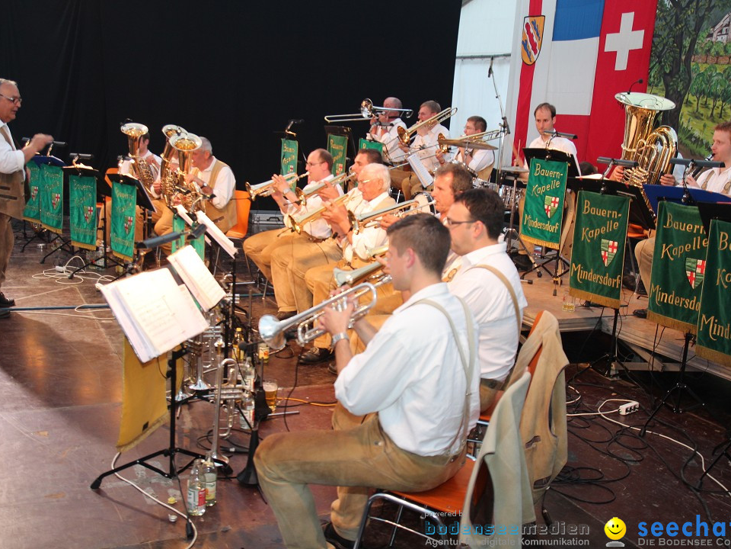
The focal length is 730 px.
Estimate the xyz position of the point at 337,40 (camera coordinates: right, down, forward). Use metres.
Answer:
(-0.51, -4.25, 13.33)

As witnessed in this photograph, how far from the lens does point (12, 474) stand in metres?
4.04

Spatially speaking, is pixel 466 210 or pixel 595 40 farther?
pixel 595 40

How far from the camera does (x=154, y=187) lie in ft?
26.8

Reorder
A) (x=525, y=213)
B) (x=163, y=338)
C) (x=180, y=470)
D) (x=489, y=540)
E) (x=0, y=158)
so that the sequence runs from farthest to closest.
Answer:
(x=525, y=213) > (x=0, y=158) > (x=180, y=470) > (x=163, y=338) > (x=489, y=540)

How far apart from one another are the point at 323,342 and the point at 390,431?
10.7 feet

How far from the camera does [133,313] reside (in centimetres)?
343

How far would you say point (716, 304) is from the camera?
4872 millimetres

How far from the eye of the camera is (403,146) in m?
9.33

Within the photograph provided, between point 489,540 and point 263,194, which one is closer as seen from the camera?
point 489,540

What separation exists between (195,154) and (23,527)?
497cm

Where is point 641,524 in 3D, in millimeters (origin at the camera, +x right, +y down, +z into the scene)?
(1499, 1354, 3965)

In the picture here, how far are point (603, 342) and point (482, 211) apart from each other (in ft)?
12.1

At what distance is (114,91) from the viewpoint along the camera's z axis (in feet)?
39.0

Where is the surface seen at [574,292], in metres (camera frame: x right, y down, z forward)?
(1.80, 0.15, 6.28)

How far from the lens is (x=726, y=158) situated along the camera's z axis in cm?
655

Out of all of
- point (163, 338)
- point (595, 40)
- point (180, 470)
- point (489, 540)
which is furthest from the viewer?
point (595, 40)

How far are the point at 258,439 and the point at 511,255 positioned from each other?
5.32 meters

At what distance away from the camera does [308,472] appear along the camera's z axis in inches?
118

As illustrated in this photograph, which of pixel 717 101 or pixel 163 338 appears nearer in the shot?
pixel 163 338

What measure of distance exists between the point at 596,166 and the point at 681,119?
1.63 m

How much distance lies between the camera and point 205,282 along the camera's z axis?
3894 mm

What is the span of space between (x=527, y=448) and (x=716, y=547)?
1.33m
